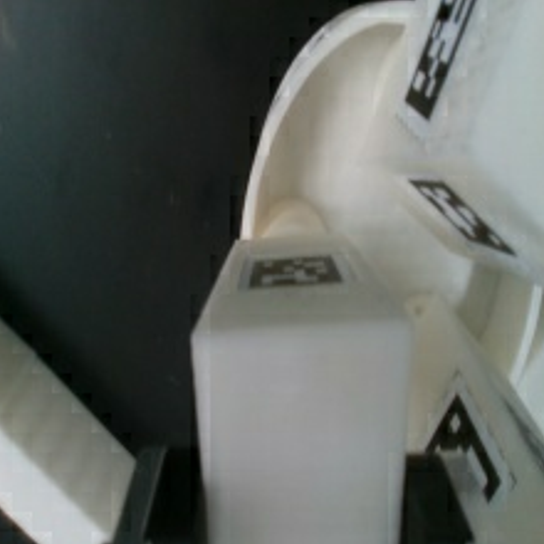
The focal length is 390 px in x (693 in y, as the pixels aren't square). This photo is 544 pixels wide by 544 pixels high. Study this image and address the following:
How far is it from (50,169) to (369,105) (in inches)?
5.11

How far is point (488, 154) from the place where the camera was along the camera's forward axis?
0.240 ft

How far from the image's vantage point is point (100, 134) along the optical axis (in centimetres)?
15.9

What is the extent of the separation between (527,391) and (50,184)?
0.193 metres

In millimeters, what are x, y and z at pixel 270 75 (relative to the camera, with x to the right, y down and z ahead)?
(0, -43, 151)

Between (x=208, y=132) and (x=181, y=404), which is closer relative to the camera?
(x=208, y=132)

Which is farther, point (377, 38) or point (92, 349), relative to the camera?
point (92, 349)

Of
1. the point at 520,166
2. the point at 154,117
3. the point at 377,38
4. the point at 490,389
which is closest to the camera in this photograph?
the point at 520,166

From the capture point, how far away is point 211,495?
0.243 ft

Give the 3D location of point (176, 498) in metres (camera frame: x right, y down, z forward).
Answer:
(-0.019, 0.025, 0.077)

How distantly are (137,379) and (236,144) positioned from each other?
78 millimetres

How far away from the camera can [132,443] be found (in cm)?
18.8

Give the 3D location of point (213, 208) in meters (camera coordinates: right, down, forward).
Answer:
(-0.024, -0.015, 0.163)

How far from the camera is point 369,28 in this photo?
0.134m

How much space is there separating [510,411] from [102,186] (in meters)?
0.154

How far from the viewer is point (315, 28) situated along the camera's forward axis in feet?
0.481

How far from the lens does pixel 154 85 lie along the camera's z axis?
0.154 meters

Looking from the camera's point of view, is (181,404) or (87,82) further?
(181,404)

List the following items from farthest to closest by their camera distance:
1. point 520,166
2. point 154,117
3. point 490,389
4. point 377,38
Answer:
point 154,117 → point 377,38 → point 490,389 → point 520,166

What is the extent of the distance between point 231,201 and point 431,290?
85mm

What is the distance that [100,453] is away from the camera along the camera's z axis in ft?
0.587

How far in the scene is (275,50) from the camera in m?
0.149

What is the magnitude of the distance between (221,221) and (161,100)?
1.40 inches
